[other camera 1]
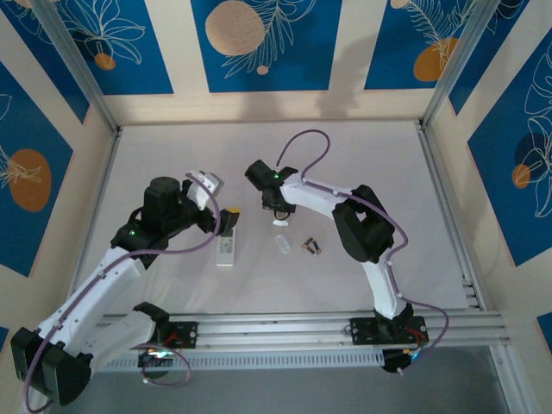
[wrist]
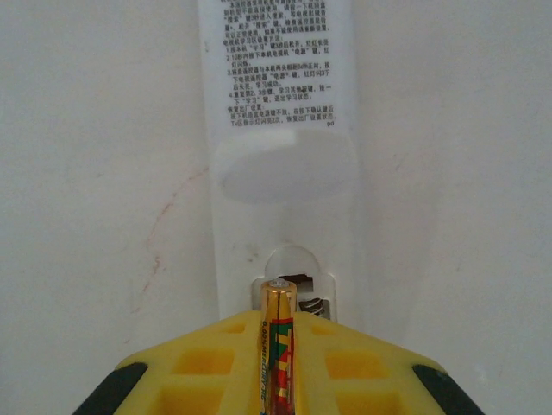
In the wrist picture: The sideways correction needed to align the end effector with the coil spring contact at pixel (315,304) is 1.1 cm to the right.
